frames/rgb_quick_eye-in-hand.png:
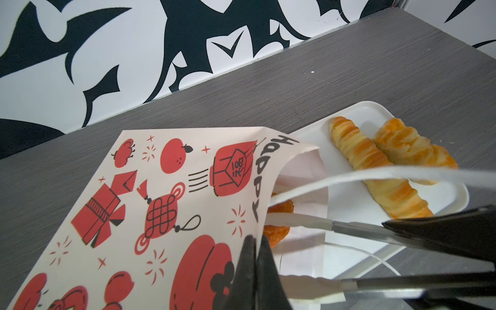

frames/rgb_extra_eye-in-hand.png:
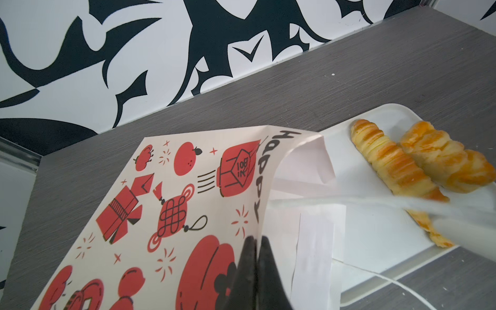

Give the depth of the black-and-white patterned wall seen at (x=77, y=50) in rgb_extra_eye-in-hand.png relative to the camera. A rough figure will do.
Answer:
338 millimeters
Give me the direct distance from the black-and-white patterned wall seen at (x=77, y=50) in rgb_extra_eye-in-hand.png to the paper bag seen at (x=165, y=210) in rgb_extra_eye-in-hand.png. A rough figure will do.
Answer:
359 millimeters
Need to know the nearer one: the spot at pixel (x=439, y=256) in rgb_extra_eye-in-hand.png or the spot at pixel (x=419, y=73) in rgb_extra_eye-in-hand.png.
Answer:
the spot at pixel (x=439, y=256) in rgb_extra_eye-in-hand.png
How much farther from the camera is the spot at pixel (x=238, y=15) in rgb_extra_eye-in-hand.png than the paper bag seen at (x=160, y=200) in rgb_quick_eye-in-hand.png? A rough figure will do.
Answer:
202 millimeters
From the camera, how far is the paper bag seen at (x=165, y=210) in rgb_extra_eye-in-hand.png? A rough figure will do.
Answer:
203 millimeters
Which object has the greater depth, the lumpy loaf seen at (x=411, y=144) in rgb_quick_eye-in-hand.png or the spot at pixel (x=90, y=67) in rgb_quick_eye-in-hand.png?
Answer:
the spot at pixel (x=90, y=67) in rgb_quick_eye-in-hand.png
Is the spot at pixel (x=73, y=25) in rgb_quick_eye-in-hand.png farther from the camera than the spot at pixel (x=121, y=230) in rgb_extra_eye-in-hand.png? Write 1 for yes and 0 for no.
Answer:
1
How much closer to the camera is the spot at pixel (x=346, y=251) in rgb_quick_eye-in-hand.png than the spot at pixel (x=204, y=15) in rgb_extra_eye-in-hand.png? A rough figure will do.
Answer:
111 millimeters
